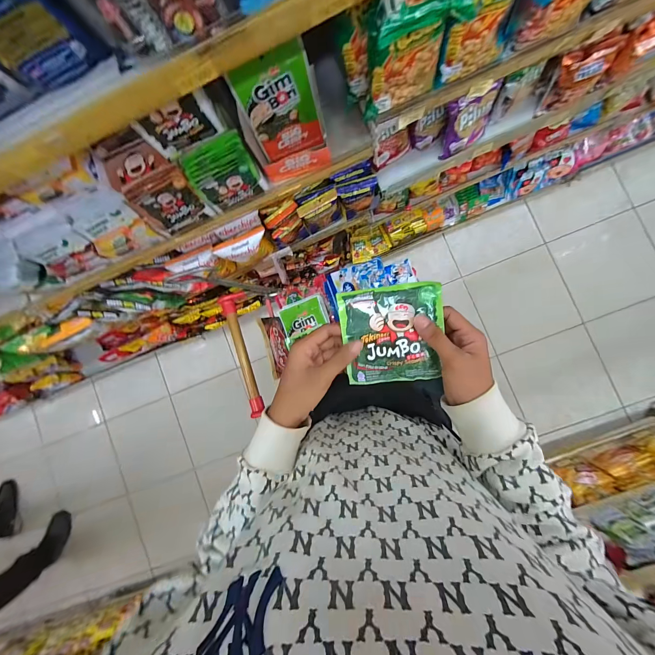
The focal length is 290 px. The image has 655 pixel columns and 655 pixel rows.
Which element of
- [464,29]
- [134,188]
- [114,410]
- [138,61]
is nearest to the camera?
[138,61]

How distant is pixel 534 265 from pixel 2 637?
315.8 cm

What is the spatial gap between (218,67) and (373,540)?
0.539 m

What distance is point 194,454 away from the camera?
1.574 m

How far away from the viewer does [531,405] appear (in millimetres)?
1366

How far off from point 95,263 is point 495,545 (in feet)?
2.741

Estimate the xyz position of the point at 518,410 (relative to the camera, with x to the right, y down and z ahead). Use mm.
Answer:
(901, 394, 1354)

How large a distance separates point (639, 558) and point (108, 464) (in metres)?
2.319

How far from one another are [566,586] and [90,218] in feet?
2.829

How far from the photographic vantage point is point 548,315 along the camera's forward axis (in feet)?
4.453

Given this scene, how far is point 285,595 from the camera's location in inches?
7.61

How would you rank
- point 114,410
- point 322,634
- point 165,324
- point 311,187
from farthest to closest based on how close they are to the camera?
point 114,410
point 165,324
point 311,187
point 322,634

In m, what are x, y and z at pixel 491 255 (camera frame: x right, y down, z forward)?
(0.825, -0.360, 1.442)

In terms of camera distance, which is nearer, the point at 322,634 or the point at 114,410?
the point at 322,634

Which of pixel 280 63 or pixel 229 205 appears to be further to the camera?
pixel 229 205

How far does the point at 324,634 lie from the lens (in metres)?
0.172

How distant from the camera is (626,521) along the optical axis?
813 millimetres

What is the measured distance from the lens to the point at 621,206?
1289 millimetres

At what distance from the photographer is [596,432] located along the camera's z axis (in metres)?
1.301

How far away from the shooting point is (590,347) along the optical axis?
1.306 m

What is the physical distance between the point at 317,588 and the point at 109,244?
28.69 inches

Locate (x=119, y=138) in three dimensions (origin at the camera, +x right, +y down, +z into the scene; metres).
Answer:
(-0.393, -0.356, 0.541)

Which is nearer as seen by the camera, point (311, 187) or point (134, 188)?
point (134, 188)
